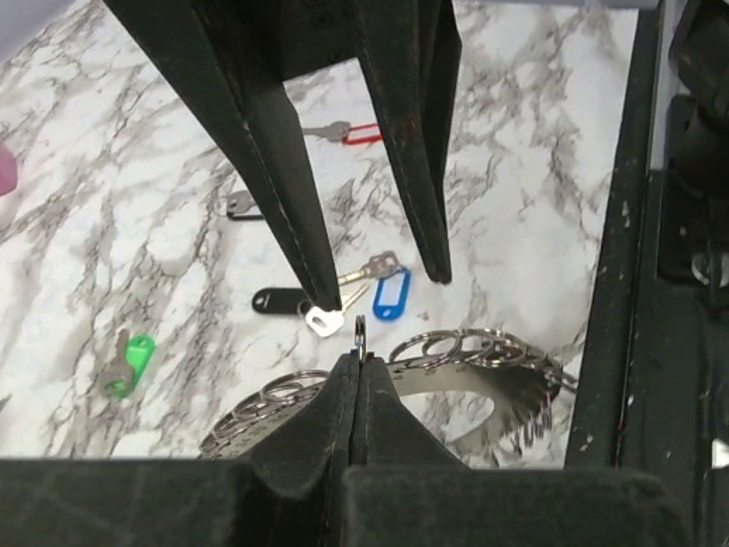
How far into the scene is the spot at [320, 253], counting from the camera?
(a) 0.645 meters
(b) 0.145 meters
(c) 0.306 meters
b
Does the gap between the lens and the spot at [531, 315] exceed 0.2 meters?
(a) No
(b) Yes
b
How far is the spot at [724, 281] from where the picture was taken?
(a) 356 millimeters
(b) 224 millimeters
a
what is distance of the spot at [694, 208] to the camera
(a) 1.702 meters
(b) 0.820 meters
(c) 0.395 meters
c
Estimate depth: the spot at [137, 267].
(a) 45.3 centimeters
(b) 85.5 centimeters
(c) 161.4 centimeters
a
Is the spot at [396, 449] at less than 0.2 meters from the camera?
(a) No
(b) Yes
b
